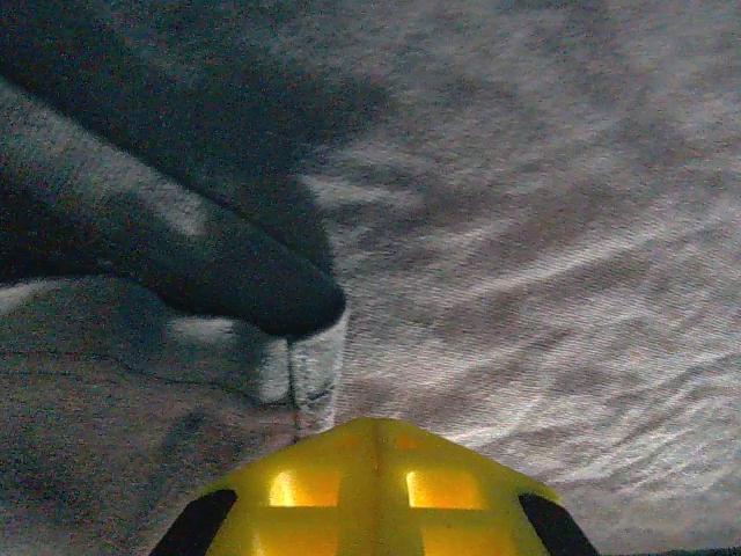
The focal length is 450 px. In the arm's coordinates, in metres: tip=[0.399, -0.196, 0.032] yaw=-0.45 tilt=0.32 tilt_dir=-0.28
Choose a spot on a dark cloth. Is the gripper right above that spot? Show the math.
Dark cloth: pixel (312, 368)
Where the gripper would land: (354, 392)
Gap right in the picture ≈ -0.010 m
Gap up in the picture ≈ 0.012 m
Picture right, in the arm's axes = (cos(yaw), sin(yaw)) = (cos(-0.45), sin(-0.45)) = (0.900, -0.435)
Picture up, in the arm's axes = (-sin(yaw), cos(yaw)) = (0.435, 0.900)
Move = gap right × picture right + gap up × picture up = -0.010 × (0.900, -0.435) + 0.012 × (0.435, 0.900) = (-0.004, 0.015) m
Goal = tip + move = (0.399, -0.196) + (-0.004, 0.015) = (0.395, -0.181) m
Length of the move = √((-0.004)² + 0.015²) = 0.016 m
Lined up (within 0.02 m)? 0.016 < 0.02, so yes
